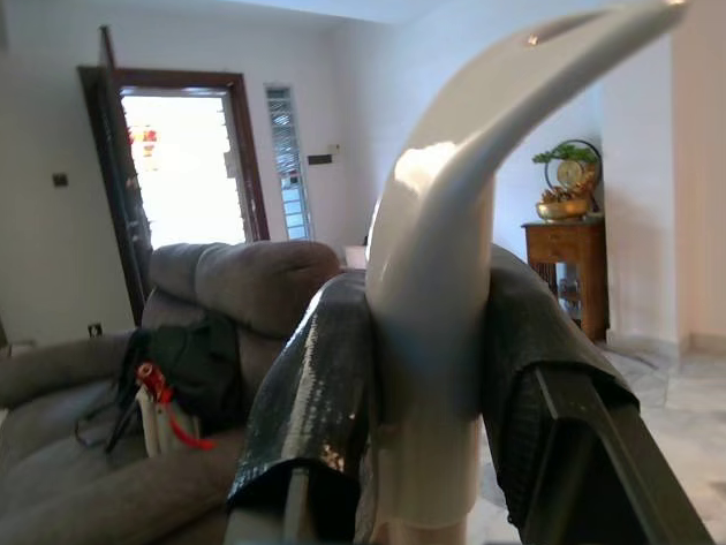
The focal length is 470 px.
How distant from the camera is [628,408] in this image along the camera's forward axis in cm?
6.4

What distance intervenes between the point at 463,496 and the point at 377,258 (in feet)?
0.168

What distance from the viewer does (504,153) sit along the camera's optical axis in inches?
2.45

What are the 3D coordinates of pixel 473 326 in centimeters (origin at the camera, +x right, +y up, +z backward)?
(1.8, -0.9, -7.6)

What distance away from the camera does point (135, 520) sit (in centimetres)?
78.6

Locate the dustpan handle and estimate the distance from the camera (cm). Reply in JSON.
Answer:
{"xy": [438, 307], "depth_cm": 7.2}

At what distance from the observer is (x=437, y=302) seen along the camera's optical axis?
72mm

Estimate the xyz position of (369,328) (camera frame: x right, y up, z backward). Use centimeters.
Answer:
(0.1, -0.9, -7.1)

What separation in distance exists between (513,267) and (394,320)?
0.026m

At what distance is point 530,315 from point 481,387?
0.018 metres

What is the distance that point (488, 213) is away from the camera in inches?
2.67

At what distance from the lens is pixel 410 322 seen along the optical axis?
74 millimetres

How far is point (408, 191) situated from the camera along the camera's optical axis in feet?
0.221

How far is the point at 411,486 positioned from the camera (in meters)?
0.083
